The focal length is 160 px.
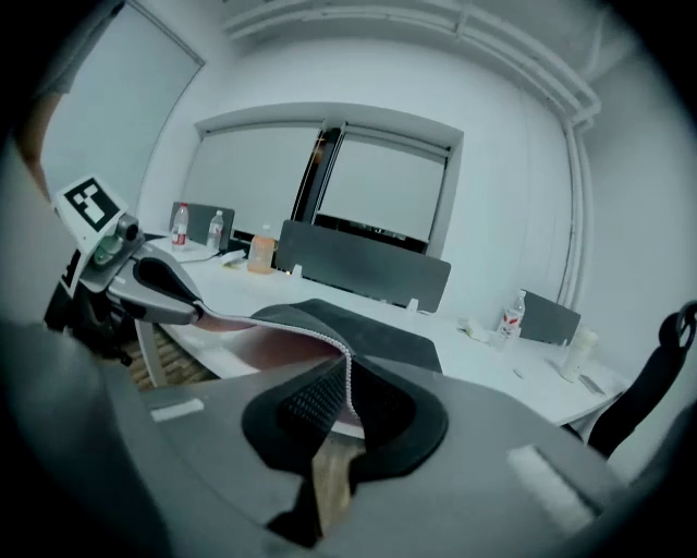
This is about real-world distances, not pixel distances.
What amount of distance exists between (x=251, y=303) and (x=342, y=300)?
12.58 inches

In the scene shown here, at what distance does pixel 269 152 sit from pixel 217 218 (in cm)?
58.6

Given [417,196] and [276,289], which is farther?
[417,196]

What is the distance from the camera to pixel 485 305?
2.360 ft

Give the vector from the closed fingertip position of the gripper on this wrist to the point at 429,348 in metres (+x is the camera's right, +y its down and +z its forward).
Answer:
(0.209, 0.137, 0.271)

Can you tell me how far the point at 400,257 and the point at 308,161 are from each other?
81.6cm

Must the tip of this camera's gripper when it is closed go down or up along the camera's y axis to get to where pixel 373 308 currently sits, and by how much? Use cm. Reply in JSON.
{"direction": "down", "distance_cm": 7.6}

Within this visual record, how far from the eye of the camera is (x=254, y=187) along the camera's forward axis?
0.936 meters

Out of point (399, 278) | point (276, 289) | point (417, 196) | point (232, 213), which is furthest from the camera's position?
point (417, 196)

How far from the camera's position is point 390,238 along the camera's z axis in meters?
0.973

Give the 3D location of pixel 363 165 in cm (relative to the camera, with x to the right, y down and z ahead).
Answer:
(7.4, -66.5, 88.8)

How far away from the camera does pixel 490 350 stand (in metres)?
0.430

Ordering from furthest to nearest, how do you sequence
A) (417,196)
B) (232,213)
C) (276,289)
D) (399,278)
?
(417,196)
(232,213)
(399,278)
(276,289)

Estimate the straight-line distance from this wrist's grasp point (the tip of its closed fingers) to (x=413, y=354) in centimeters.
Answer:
28.0

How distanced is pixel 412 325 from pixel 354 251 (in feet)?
1.220

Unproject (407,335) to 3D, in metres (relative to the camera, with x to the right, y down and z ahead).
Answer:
(0.151, 0.162, 0.408)

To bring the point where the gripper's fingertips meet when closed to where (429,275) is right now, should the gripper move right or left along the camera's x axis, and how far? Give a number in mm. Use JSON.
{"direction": "right", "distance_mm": 344}

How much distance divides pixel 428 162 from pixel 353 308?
98.6cm

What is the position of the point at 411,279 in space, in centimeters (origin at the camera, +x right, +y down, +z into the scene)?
(25.7, 2.2, 67.5)

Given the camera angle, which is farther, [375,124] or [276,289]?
[375,124]

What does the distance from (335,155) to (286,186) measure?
0.367 m

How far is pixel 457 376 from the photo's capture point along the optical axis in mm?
279

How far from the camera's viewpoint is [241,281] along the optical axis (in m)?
0.496

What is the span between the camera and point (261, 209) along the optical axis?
0.948m

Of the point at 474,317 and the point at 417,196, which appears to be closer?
the point at 474,317

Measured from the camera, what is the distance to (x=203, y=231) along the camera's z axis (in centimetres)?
79.7

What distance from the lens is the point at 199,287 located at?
14.31 inches
